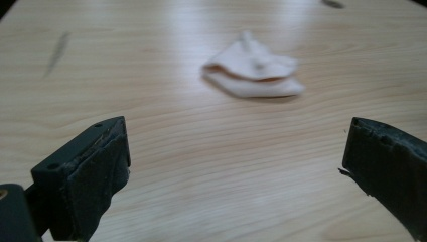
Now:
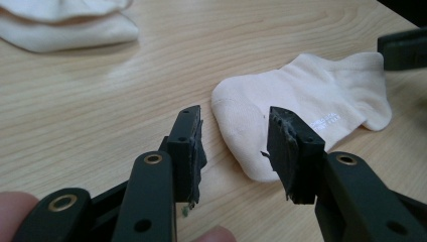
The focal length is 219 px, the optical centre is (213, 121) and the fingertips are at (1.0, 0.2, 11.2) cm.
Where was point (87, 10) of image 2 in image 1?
[277, 73]
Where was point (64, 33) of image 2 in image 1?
[259, 87]
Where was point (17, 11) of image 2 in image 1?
[231, 70]
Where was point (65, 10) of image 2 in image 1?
[264, 73]
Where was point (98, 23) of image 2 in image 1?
[281, 82]
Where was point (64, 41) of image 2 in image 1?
[259, 92]
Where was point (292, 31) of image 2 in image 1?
out of view
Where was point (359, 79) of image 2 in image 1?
out of view
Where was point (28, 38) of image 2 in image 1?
[237, 88]
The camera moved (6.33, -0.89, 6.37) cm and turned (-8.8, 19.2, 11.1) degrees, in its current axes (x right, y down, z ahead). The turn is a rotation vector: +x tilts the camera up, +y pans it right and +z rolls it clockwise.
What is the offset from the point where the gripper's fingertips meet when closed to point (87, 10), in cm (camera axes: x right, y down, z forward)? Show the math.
Match in image 1: (277, 73)
Lens distortion: small
Corrected for the turn = (277, 73) rotated by (8.8, -19.2, -11.1) degrees = (190, 34)
Disparity in x = 190 − 87 = 103 px
Pixels from centre = 190 − 213 = -23 px
Depth = (focal length × move right − pixels from centre × move ahead) ÷ disparity = (219 × 6.33 − (-23) × 6.37) ÷ 103 = (1386.27 − (-146.51)) ÷ 103 = 1532.78 ÷ 103 = 14.9 cm
Right of the camera ≈ -8.7 cm
Down from the camera ≈ -7.5 cm
From the fingertips = (right, down, depth) − fingertips = (-8.7, -7.5, 14.9) − (1.0, 0.2, 11.2) = (-9.7, -7.7, 3.7) cm
Is that point where the fingertips would close? no
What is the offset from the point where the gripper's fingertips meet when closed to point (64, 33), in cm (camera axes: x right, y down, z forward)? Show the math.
Match in image 1: (259, 87)
Lens distortion: small
Corrected for the turn = (259, 87) rotated by (8.8, -19.2, -11.1) degrees = (174, 50)
Disparity in x = 174 − 64 = 110 px
Pixels from centre = 174 − 213 = -39 px
Depth = (focal length × move right − pixels from centre × move ahead) ÷ disparity = (219 × 6.33 − (-39) × 6.37) ÷ 110 = (1386.27 − (-248.43)) ÷ 110 = 1634.7 ÷ 110 = 14.9 cm
Right of the camera = (x − centre x) × depth ÷ focal length = (64 − 213) × 14.9 ÷ 219 = -10.1 cm
Down from the camera = (y − centre y) × depth ÷ focal length = (33 − 121) × 14.9 ÷ 219 = -6.0 cm
From the fingertips = (right, down, depth) − fingertips = (-10.1, -6.0, 14.9) − (1.0, 0.2, 11.2) = (-11.1, -6.2, 3.7) cm
Is that point where the fingertips would close? no
